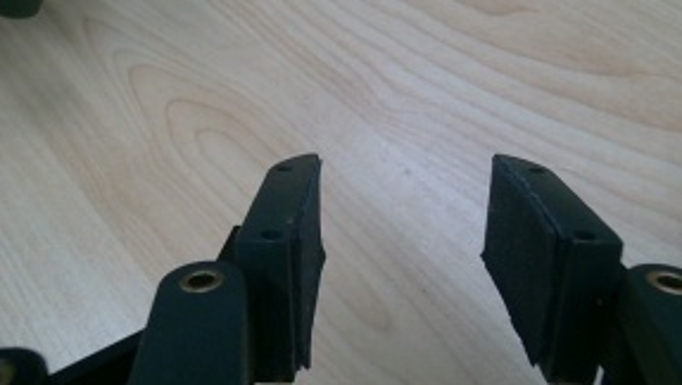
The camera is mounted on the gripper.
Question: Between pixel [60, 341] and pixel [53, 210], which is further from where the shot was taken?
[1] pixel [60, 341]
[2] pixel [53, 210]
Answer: 2

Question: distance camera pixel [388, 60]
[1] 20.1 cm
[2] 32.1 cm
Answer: 1

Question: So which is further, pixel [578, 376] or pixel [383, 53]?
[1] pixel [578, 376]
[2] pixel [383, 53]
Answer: 2

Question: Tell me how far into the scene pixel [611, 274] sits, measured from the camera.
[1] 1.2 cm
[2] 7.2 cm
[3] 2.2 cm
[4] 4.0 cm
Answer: 2

